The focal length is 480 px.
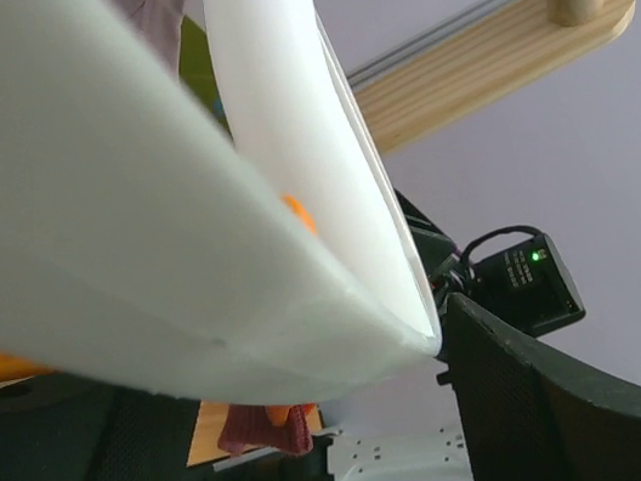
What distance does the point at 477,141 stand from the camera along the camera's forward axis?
93.6cm

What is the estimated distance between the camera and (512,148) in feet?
3.00

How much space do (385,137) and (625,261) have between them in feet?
2.48

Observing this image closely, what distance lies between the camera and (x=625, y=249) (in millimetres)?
843

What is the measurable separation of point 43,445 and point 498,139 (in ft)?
3.16

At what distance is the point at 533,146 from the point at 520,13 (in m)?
0.70

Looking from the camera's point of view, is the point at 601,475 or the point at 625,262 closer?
the point at 601,475

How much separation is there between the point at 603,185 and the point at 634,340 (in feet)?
0.94

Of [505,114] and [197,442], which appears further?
[505,114]

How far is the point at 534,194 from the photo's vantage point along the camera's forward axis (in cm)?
89.5

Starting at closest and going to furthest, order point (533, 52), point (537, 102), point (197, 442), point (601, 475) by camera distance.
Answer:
point (601, 475), point (533, 52), point (197, 442), point (537, 102)

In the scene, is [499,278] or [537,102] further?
[537,102]

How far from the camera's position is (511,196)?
2.981 feet

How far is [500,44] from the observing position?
0.27 m

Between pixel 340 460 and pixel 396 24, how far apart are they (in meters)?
0.87

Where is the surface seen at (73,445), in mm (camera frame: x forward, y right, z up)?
(83, -43, -36)

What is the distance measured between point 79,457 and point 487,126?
96.3cm

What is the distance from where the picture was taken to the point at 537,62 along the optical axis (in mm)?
260

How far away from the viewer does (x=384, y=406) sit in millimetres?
929

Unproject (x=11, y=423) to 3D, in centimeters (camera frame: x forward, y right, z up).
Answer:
(7.3, -4.7, -2.8)

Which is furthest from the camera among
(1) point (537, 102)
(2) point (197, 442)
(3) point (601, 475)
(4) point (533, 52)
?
(1) point (537, 102)

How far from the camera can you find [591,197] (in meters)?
0.86

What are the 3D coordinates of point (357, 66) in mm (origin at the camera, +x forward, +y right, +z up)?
(1057, 84, 393)
